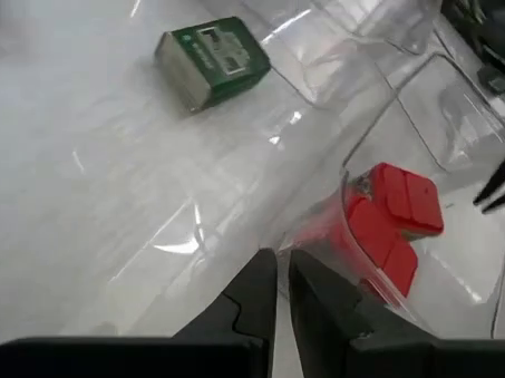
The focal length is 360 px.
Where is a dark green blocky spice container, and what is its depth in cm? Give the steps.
Pixel: (211, 56)
Endpoints: (196, 26), (230, 97)
Span in the image = √((230 - 196)² + (97 - 26)²) = 79 px
Real span ≈ 6.0 cm
Depth = focal length · real span / span in the image = 360 · 6.0 / 79 = 27.3 cm
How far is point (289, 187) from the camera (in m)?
0.321
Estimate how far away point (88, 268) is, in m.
0.220
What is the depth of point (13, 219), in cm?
20.8
